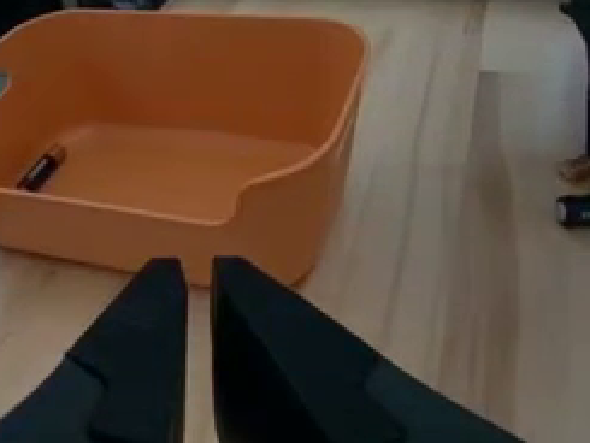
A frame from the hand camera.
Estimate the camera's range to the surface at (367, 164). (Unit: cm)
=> 44.3
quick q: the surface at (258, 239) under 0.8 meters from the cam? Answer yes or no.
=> yes
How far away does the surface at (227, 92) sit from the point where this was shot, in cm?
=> 44.9
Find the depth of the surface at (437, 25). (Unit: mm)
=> 570
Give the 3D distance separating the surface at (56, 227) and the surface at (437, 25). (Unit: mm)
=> 331
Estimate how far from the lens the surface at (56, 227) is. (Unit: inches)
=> 14.0
